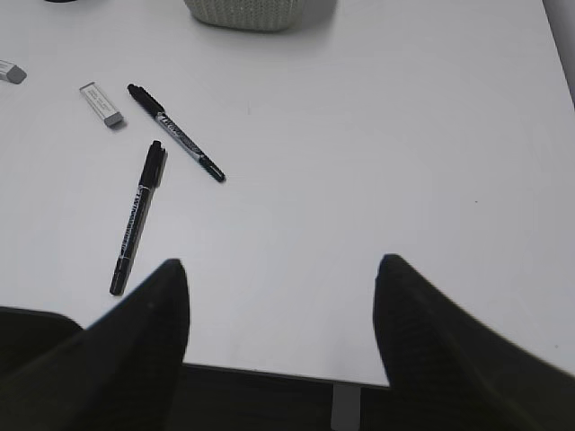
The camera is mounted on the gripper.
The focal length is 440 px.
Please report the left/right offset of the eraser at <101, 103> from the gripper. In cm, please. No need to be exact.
Left 16 cm
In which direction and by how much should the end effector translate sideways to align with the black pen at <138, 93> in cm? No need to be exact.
Left 13 cm
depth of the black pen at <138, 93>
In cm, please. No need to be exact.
Approximately 41 cm
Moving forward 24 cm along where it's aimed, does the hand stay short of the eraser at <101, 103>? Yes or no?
Yes
